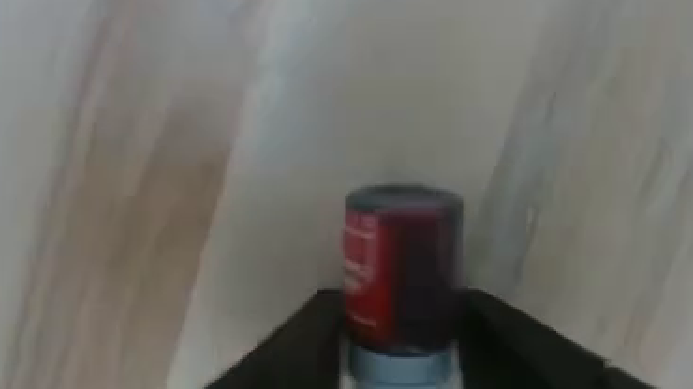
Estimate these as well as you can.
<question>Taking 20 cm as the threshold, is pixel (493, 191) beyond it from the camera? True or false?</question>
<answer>False.</answer>
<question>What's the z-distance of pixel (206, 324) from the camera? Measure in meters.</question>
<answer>Roughly 0.102 m.</answer>
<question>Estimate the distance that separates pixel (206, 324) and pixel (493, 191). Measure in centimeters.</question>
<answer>Roughly 5.2 cm.</answer>
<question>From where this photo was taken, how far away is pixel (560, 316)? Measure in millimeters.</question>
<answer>Roughly 103 mm.</answer>
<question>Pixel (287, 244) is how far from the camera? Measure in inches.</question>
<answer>Roughly 3.9 in.</answer>
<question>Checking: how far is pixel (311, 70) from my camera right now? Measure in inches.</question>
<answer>Roughly 3.7 in.</answer>
